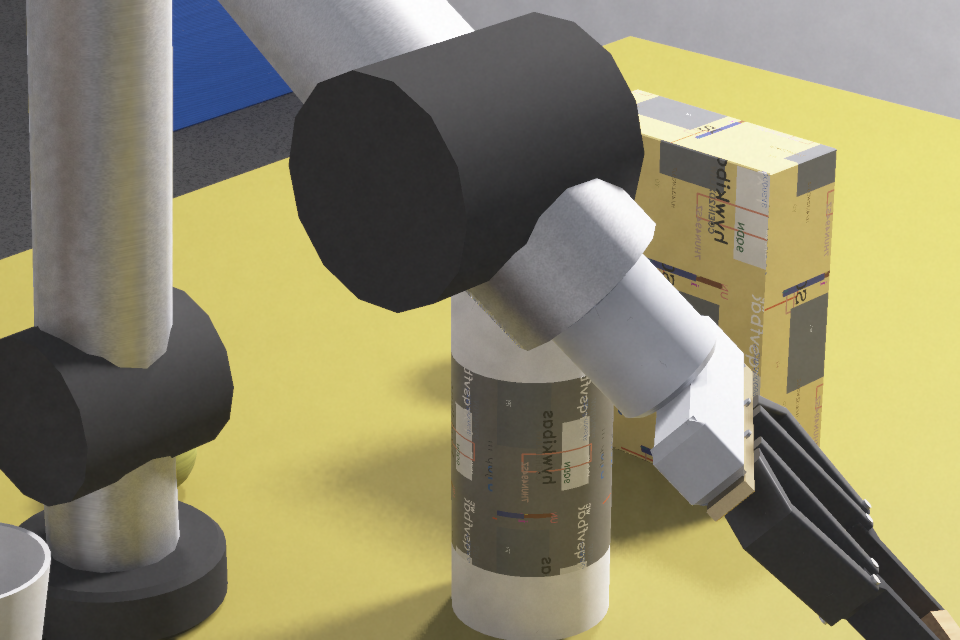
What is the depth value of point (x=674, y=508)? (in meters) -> 1.60 metres.
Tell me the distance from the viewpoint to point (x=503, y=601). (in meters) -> 1.45 metres.
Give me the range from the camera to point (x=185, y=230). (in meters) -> 2.02 metres.
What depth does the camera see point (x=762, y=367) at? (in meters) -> 1.57 metres.
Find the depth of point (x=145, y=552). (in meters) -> 1.46 metres.
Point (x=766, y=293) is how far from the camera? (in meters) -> 1.55 metres.
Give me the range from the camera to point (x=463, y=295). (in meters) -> 1.40 metres.
